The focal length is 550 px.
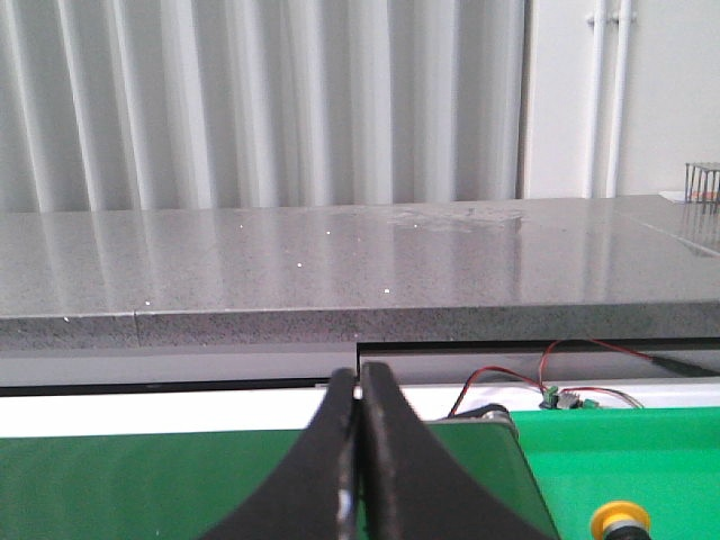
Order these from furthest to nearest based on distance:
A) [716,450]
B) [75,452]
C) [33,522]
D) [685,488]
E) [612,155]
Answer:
[612,155] → [716,450] → [685,488] → [75,452] → [33,522]

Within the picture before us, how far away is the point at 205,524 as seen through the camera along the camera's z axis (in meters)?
0.32

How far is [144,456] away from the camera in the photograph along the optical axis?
0.38 m

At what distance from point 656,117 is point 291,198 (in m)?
0.70

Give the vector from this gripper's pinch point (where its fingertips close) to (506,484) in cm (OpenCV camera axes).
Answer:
(8.8, 10.6, 22.1)

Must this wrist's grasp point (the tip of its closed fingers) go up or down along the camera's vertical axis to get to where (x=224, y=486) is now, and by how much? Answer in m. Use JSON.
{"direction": "down", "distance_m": 0.110}

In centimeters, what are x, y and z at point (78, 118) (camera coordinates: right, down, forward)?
(-51.5, -25.6, 103.4)

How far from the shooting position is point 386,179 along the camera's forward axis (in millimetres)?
1045

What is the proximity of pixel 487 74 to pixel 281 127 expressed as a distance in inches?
15.39

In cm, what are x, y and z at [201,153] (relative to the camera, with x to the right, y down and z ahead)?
(-28.5, -19.1, 102.7)

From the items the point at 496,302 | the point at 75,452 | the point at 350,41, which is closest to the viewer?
the point at 75,452

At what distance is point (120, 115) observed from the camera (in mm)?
1039

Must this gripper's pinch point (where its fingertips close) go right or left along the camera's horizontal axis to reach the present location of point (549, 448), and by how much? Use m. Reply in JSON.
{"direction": "right", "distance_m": 0.159}

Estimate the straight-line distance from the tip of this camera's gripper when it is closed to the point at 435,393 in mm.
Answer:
478

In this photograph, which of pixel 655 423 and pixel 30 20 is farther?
pixel 30 20

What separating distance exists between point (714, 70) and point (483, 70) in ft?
1.39

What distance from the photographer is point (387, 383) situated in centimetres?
10.3

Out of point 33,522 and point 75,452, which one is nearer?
point 33,522

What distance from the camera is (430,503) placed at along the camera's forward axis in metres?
0.07

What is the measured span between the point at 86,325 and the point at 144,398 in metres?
0.10

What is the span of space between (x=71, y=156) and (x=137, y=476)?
883 millimetres

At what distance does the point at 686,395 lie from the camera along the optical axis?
55.5 centimetres

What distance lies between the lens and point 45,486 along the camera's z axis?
0.35 metres

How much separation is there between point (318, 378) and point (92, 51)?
0.77m

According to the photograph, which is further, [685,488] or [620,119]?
[620,119]

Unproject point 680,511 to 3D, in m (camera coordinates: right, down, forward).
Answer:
(0.232, 0.183, 0.400)

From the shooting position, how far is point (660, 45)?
1004mm
